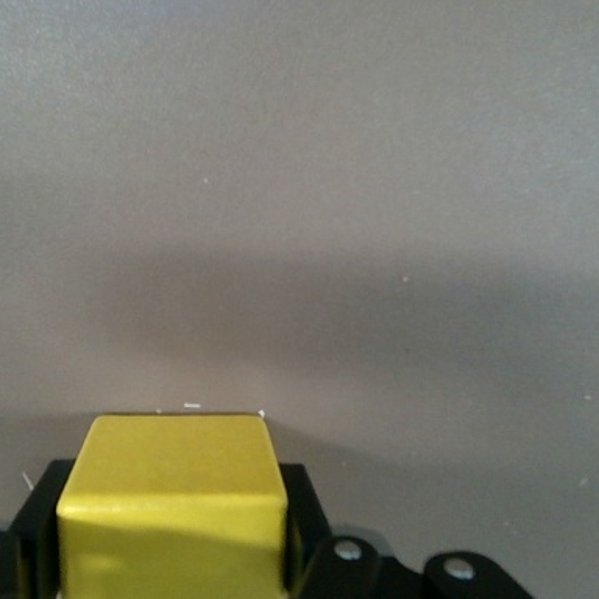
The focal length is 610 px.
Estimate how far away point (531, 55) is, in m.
0.154
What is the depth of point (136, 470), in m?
0.137
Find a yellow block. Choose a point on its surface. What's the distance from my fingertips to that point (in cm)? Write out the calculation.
Where the fingertips would meet: at (182, 496), depth ≈ 16.4 cm
Yellow block: at (172, 512), depth ≈ 12.5 cm
Forward = object depth - fingertip depth = 12.5 - 16.4 = -3.9 cm
Right of the fingertips ≈ 0.0 cm
Down from the fingertips ≈ -1.1 cm
Distance = sqrt(forward^2 + right^2 + down^2) = sqrt((-3.9)^2 + 0.0^2 + (-1.1)^2) = 4.1 cm
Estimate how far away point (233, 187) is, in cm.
15.9
